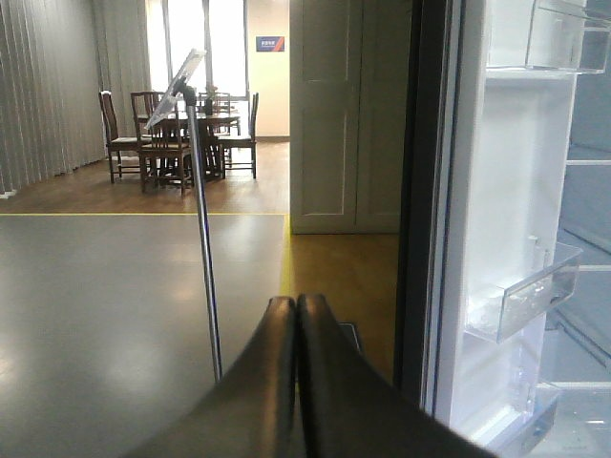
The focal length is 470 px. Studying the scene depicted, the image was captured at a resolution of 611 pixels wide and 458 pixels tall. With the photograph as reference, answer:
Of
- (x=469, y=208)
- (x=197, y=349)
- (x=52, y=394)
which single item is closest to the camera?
(x=469, y=208)

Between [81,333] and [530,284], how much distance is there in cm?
199.0

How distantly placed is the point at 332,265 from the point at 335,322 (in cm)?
278.1

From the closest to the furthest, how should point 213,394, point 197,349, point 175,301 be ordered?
point 213,394 → point 197,349 → point 175,301

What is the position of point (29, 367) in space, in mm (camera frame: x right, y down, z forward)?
(-1042, 632, 1889)

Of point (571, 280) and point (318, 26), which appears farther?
point (318, 26)

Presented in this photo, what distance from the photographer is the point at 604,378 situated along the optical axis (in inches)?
38.69

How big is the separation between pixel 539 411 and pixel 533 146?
0.54 meters

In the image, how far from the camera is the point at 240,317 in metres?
2.26

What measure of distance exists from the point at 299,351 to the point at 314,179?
3315 mm

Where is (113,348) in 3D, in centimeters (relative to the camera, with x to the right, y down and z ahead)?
(-75.5, 59.2, 200.7)

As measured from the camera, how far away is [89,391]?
1730 mm

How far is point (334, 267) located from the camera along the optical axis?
2832 millimetres

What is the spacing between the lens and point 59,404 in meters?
1.66

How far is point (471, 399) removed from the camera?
2.668ft

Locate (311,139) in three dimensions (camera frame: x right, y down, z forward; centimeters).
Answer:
(13.7, -48.7, 332.5)

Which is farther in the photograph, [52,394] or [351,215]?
[351,215]

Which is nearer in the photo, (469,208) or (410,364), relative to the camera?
(469,208)

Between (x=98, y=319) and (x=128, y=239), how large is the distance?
1.26 meters

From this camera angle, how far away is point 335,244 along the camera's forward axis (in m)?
3.24

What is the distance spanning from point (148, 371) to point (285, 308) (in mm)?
1919

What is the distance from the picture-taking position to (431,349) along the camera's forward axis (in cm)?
70.9

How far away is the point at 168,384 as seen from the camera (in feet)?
5.77
